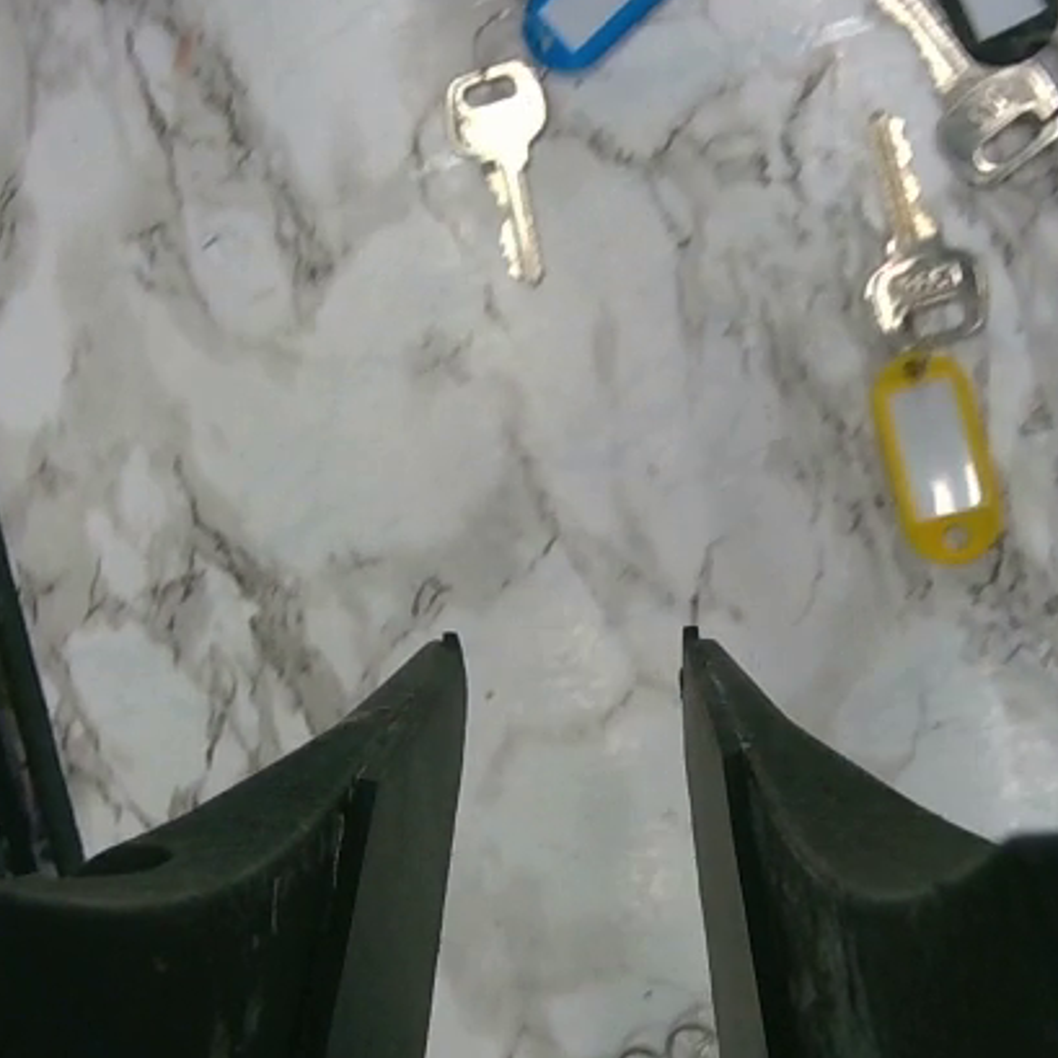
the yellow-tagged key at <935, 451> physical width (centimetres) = 2.3
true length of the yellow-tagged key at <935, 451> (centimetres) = 4.8
